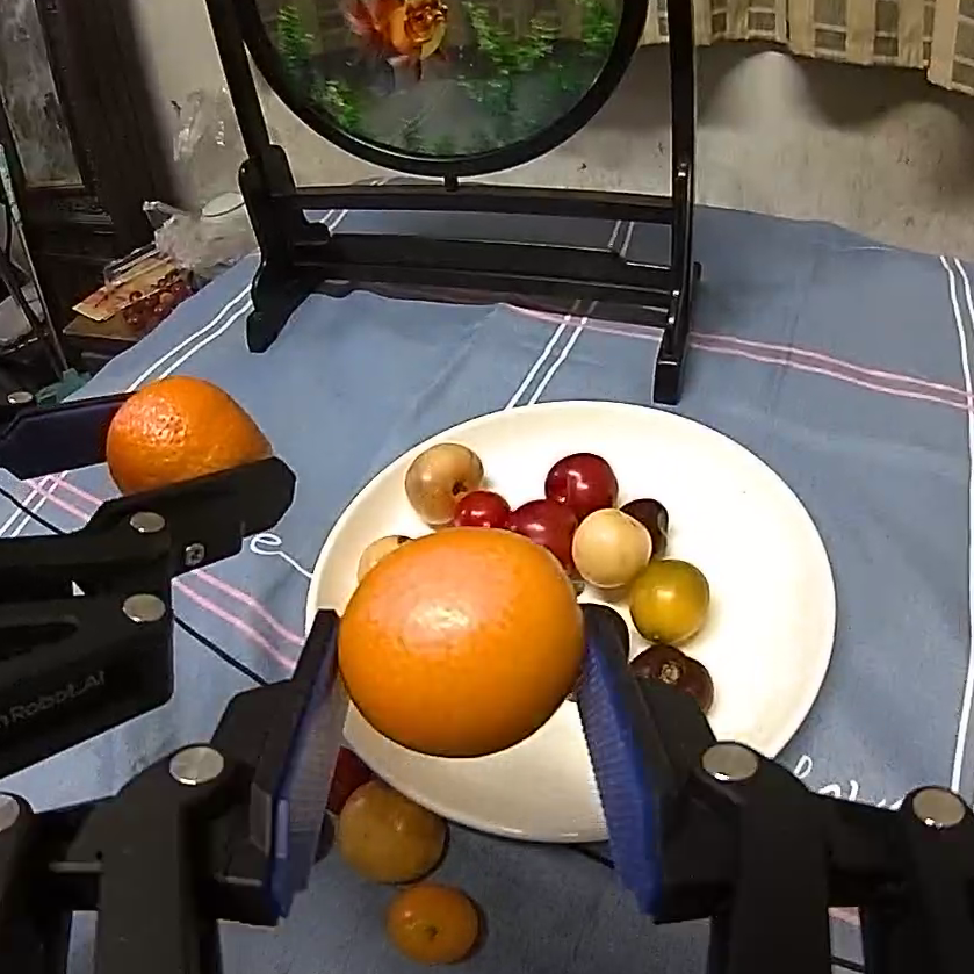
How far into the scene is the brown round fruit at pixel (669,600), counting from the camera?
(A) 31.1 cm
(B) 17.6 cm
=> A
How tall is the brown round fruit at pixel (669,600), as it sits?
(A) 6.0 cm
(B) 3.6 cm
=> B
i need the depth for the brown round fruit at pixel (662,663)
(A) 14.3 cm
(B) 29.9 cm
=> B
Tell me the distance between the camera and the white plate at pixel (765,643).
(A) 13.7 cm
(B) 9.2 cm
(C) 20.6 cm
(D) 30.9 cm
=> D
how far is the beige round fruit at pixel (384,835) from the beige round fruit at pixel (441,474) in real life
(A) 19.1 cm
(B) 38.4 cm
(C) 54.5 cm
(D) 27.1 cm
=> A
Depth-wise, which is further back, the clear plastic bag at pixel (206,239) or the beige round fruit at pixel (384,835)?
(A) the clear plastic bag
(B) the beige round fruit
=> A
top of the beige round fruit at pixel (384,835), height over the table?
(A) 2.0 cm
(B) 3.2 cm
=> B
